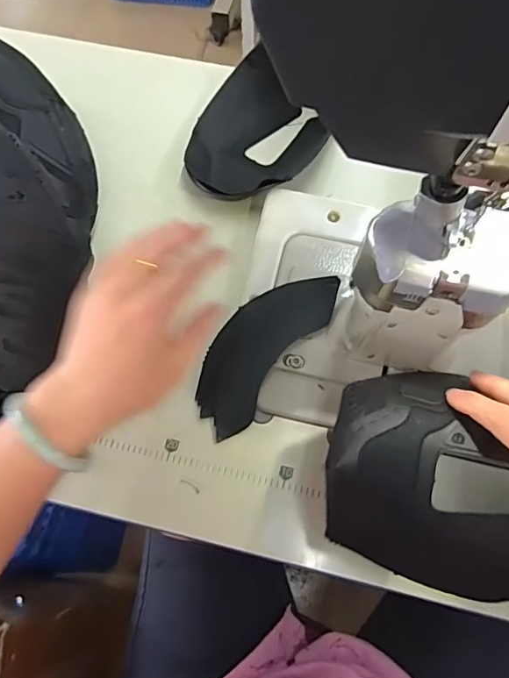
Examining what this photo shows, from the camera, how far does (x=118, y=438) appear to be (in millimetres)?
416

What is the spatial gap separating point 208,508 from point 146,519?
49 mm

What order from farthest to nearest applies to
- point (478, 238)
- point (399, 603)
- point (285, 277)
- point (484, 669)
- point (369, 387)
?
point (399, 603), point (484, 669), point (285, 277), point (369, 387), point (478, 238)

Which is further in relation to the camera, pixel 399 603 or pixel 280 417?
pixel 399 603

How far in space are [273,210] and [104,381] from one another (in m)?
0.27

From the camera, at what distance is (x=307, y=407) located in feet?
1.40

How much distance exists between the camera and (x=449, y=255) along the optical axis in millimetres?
275

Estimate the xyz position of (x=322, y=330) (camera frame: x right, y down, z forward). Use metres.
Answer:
(0.061, -0.008, 0.441)

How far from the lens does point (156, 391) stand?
317mm

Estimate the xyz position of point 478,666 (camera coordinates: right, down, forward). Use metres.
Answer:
(0.246, 0.359, 0.530)

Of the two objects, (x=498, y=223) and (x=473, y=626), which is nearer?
(x=498, y=223)

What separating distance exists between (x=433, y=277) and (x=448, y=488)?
216mm

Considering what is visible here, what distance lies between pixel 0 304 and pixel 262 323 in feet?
0.68

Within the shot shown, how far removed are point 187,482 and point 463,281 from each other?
263 mm

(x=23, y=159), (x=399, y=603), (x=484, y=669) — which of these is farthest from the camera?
(x=399, y=603)

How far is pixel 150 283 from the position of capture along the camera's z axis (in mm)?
306

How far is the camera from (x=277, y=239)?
0.48 m

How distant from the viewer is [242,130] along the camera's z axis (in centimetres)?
55.4

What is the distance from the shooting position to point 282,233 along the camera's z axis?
19.12 inches

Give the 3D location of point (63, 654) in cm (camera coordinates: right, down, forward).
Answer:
(-23.1, 38.2, 59.0)

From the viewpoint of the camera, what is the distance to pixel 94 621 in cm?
63.6

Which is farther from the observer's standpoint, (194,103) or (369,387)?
(194,103)

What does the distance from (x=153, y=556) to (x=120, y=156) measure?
420 millimetres
